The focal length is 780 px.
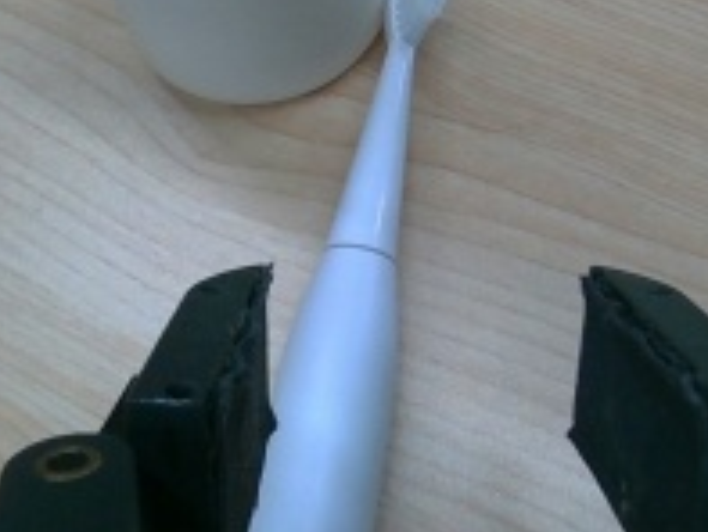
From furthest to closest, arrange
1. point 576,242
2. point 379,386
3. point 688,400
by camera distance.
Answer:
1. point 576,242
2. point 379,386
3. point 688,400

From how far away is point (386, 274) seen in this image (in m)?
0.161

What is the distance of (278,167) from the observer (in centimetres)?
19.2

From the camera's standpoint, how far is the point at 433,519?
15.7 cm

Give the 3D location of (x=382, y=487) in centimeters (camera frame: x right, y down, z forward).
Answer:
(0.6, 4.6, 16.1)

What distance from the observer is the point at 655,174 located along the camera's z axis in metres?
0.182

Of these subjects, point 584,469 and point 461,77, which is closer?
point 584,469

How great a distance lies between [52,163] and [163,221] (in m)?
0.035

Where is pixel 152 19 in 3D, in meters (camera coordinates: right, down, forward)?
(-0.044, -0.054, 0.173)

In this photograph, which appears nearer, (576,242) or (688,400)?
(688,400)

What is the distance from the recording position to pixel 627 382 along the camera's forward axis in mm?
85

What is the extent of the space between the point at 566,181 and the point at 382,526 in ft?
0.290

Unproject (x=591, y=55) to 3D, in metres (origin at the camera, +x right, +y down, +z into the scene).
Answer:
(0.059, -0.053, 0.195)

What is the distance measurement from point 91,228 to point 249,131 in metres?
0.045

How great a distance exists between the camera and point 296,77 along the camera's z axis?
7.43 inches

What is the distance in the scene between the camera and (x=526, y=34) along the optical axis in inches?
7.87

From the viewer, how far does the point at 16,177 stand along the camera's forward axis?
0.650 feet

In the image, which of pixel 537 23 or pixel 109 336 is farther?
pixel 537 23

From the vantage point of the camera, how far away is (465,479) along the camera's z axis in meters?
0.160

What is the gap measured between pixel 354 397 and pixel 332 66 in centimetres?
8.5

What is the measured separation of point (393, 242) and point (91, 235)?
0.076 m

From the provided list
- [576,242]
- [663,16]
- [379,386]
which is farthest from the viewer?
[663,16]
